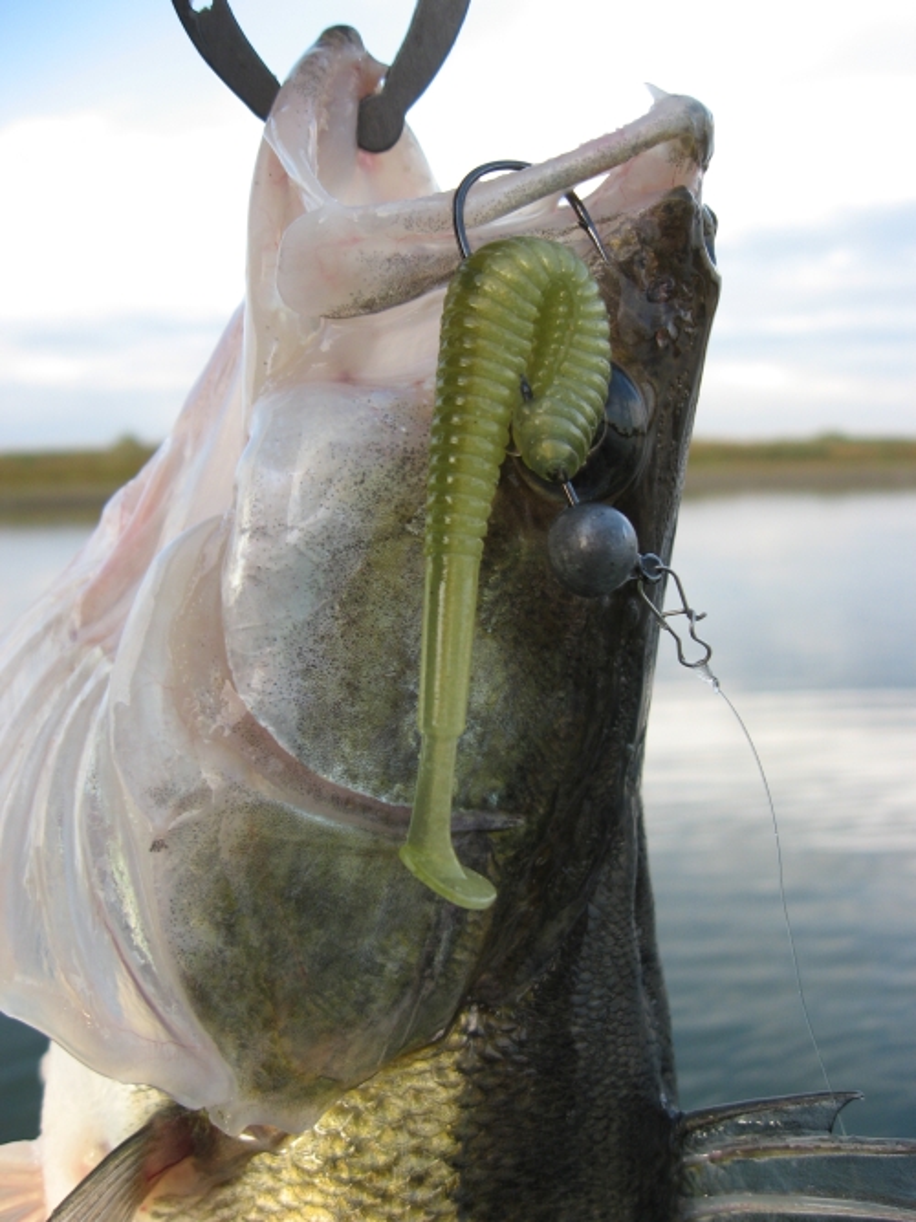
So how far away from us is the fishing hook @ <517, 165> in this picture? 24.2 centimetres.
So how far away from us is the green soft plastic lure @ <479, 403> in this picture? 21.7 centimetres.
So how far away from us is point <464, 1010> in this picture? 26.1 centimetres.
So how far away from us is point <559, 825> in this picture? 26.2 centimetres.
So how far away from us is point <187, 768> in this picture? 24.5 centimetres.
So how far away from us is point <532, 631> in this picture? 24.9 centimetres.
